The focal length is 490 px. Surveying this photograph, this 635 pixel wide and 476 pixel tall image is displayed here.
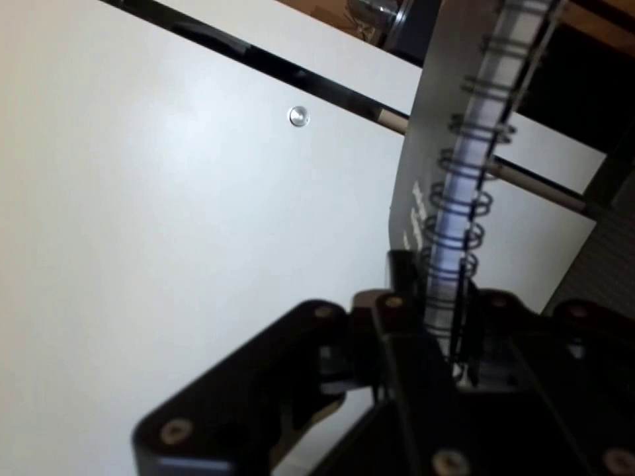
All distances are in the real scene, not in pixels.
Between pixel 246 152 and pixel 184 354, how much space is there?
656 millimetres

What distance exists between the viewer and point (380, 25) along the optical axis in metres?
1.44

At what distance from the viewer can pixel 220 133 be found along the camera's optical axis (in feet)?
4.47

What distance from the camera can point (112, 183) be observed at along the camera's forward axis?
4.537 ft

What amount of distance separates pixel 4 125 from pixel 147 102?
38.9 centimetres

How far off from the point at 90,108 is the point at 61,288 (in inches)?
20.92

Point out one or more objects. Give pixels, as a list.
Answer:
- brown notepad (469, 172)

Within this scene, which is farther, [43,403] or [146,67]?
[43,403]

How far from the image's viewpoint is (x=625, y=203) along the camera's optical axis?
4.493 feet

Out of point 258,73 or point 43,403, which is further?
point 43,403

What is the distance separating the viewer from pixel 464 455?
7.1 centimetres

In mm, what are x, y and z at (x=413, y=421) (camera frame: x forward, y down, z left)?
(79, 30, -16)

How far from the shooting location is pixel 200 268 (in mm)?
1453

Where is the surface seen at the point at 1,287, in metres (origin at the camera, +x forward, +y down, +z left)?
(1.453, 0.144, 0.920)

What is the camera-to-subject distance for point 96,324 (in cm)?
148.8

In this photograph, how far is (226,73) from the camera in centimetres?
132.7

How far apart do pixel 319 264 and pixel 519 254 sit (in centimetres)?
61.4
